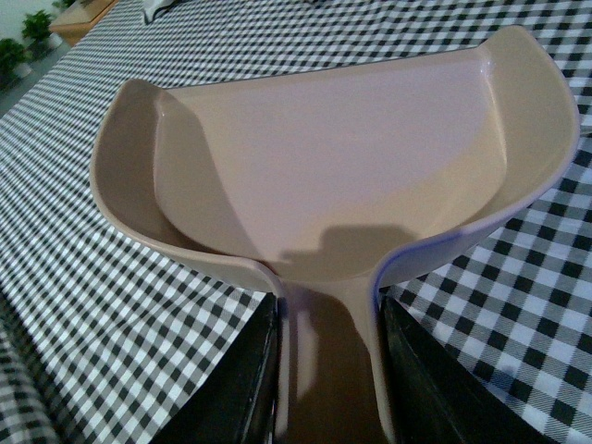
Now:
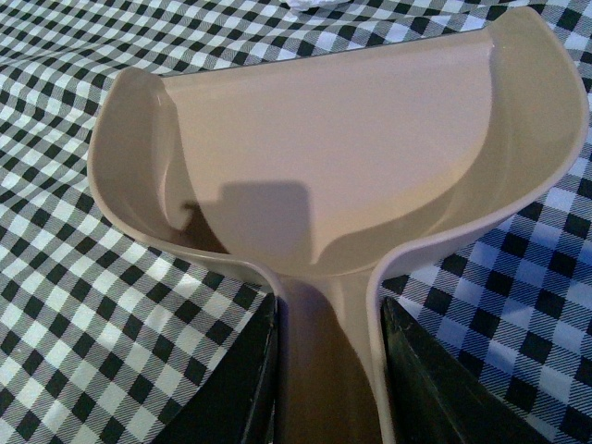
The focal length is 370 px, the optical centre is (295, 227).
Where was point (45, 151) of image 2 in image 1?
[191, 270]
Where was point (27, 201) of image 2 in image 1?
[180, 307]
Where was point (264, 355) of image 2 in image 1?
on the gripper
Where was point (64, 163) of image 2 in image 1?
[203, 279]
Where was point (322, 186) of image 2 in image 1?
hidden
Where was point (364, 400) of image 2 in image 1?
on the gripper
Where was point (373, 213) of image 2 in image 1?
hidden
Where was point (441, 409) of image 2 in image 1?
on the gripper
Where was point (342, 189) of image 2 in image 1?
hidden
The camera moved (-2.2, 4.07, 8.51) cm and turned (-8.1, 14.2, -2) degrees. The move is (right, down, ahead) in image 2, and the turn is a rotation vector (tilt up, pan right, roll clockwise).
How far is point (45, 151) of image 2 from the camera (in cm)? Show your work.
In image 1: (191, 270)
Lens distortion: small
With the camera's turn undone = (191, 270) rotated by (8.1, -14.2, 2) degrees = (82, 213)
Disparity in y = 213 - 151 = 62 px
Pixels from centre = 213 - 227 = -14 px
Depth = (focal length * move down - pixels from centre * move ahead) / disparity = (370 * 4.07 - (-14) * 8.51) / 62 = (1505.9 - (-119.14)) / 62 = 1625.04 / 62 = 26.2 cm
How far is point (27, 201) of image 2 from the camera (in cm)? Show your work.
In image 1: (180, 307)
Lens distortion: small
With the camera's turn undone = (180, 307) rotated by (8.1, -14.2, 2) degrees = (70, 253)
Disparity in y = 253 - 201 = 52 px
Pixels from centre = 253 - 227 = 26 px
Depth = (focal length * move down - pixels from centre * move ahead) / disparity = (370 * 4.07 - 26 * 8.51) / 52 = (1505.9 - 221.26) / 52 = 1284.64 / 52 = 24.7 cm
